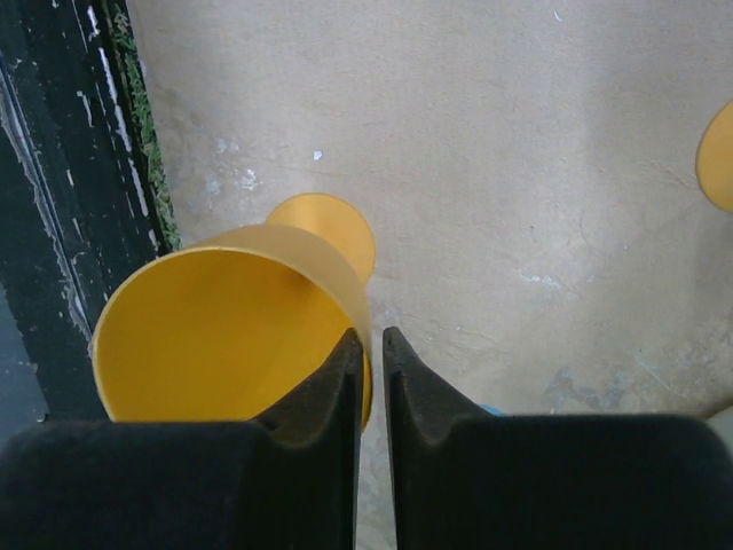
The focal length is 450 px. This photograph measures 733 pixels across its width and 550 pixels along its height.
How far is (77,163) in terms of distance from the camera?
0.28 m

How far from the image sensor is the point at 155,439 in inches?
1.33

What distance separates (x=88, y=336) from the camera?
0.31 meters

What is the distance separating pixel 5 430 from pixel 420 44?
1.346 ft

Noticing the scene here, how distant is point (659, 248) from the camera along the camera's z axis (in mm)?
280

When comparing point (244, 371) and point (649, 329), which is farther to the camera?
point (649, 329)

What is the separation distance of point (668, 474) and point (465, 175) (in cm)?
25.5

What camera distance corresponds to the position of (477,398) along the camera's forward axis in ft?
1.05

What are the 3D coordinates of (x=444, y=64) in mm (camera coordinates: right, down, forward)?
(40, -122, 252)

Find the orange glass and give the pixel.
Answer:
[229,332]

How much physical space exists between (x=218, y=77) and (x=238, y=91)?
0.55 inches

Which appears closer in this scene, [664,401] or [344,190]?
[344,190]

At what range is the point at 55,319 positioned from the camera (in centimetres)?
30.5

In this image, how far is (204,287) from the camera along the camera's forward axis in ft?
0.56

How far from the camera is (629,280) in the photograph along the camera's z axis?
0.29 meters

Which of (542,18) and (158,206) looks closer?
(542,18)

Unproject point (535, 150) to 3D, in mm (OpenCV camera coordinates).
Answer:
(95, -77, 265)

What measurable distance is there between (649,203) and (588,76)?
0.09 meters
